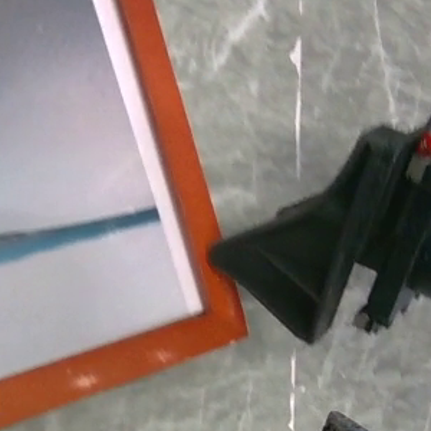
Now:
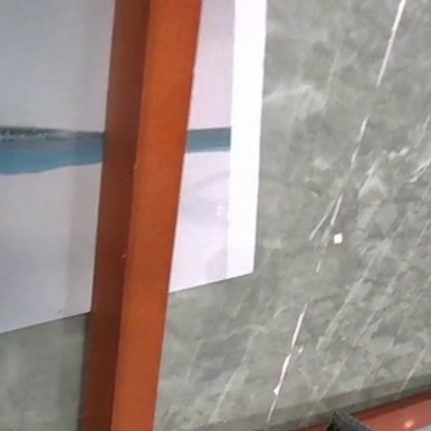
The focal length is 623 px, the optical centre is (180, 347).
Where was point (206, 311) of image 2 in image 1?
[200, 364]
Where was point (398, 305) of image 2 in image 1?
[391, 341]
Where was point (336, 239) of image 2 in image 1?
hidden
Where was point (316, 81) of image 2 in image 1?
[243, 185]
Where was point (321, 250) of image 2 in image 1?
hidden
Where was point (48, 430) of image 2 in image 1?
out of view
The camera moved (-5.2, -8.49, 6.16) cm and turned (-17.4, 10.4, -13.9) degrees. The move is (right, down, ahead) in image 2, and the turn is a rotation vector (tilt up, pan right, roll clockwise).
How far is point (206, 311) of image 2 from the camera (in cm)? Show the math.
In image 1: (200, 364)
Lens distortion: small
Corrected for the turn = (200, 364) rotated by (17.4, -10.4, 13.9) degrees = (104, 161)
Shift in y = 161 - 311 = -150 px
Pixels from centre = 161 - 347 = -186 px
Depth = (focal length · move down - pixels from centre · move ahead) / shift = (623 · (-8.49) - (-186) · 6.16) / (-150) = (-5289.27 - (-1145.76)) / (-150) = -4143.51 / (-150) = 27.6 cm
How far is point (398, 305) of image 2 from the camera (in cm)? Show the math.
In image 1: (391, 341)
Lens distortion: small
Corrected for the turn = (391, 341) rotated by (17.4, -10.4, 13.9) degrees = (295, 190)
Shift in y = 190 - 305 = -115 px
Pixels from centre = 190 - 347 = -157 px
Depth = (focal length · move down - pixels from centre · move ahead) / shift = (623 · (-8.49) - (-157) · 6.16) / (-115) = (-5289.27 - (-967.12)) / (-115) = -4322.15 / (-115) = 37.6 cm
